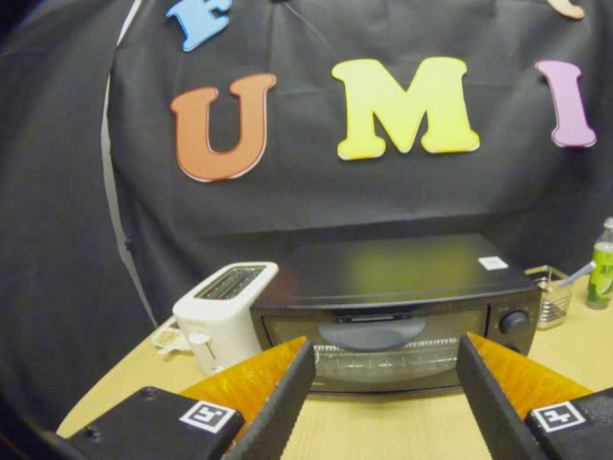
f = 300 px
Euclidean distance the black toaster oven at (394, 310) to the green bottle at (605, 263): 0.450 m.
camera range to the green bottle at (605, 263): 0.334 m.
foreground pick, the black toaster oven at (394, 310) vs the white pop-up toaster at (223, 314): The black toaster oven.
sensor-to-round knob at (514, 321) distance: 0.239 m.
pixel (246, 129) z-depth: 0.704 m.
